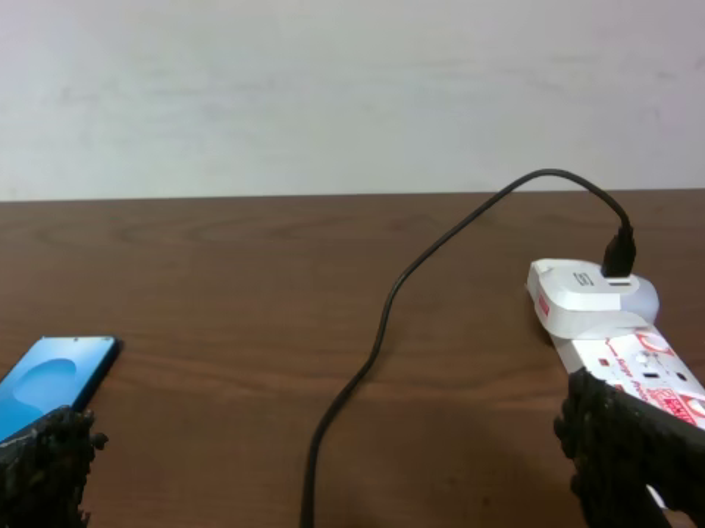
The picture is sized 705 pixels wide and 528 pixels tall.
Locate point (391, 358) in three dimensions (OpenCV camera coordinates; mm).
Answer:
(28, 70, 354)

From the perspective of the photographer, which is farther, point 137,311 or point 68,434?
point 137,311

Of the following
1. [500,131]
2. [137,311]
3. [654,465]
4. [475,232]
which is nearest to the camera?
[654,465]

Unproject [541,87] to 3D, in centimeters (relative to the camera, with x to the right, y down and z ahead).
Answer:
(20.4, -19.3, 53.8)

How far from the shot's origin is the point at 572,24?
1.660 feet

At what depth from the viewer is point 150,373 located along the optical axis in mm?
343

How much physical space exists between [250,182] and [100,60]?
23.2 cm

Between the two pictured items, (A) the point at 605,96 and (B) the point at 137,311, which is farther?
(A) the point at 605,96

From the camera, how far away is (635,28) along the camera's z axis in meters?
0.506

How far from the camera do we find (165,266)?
475 mm

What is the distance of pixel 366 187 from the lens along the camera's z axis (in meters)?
0.609

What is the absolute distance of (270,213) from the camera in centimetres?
57.5

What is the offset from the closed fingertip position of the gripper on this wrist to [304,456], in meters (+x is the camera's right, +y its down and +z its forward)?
(-0.019, 0.081, 0.188)

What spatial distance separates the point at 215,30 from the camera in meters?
0.525

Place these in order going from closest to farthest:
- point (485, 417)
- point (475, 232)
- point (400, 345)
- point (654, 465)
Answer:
point (654, 465)
point (485, 417)
point (400, 345)
point (475, 232)

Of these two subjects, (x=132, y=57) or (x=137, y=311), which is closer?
(x=137, y=311)

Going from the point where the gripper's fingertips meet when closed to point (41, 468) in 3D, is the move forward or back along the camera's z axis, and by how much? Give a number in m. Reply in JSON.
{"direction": "back", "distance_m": 0.021}

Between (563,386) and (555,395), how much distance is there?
1.1cm

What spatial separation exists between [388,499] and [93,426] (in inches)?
7.68

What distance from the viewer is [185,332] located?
0.383 metres

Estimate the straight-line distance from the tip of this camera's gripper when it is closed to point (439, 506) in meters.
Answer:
0.195

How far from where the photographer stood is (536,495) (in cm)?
26.2

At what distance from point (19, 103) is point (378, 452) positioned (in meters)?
0.630

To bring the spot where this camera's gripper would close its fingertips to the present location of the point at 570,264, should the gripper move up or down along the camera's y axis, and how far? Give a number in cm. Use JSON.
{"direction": "up", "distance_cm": 3.4}

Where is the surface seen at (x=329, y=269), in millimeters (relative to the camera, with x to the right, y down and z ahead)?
(-23, 5, 461)

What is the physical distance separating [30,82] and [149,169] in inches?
7.12

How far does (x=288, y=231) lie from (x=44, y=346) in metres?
0.269
